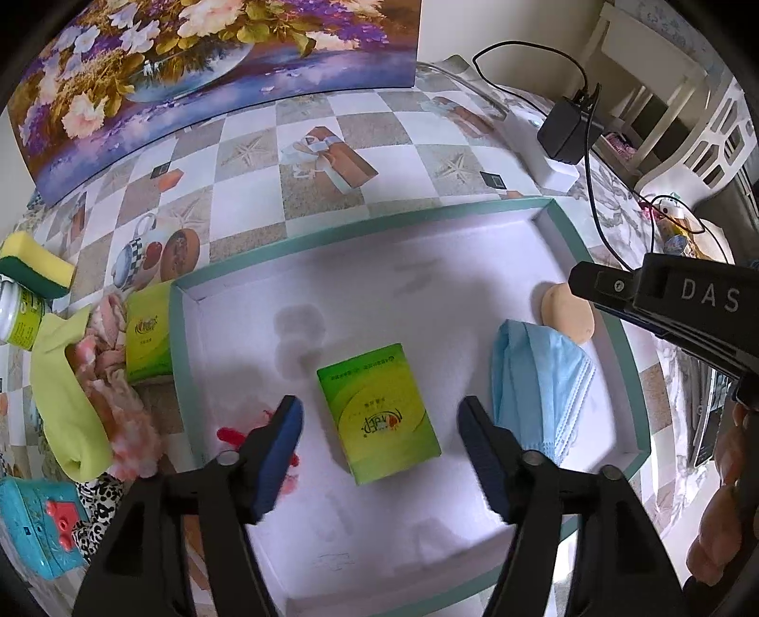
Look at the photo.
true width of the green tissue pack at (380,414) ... 46mm
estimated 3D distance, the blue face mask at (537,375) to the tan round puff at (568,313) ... 67mm
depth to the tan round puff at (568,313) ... 175mm
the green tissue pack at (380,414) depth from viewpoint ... 138mm
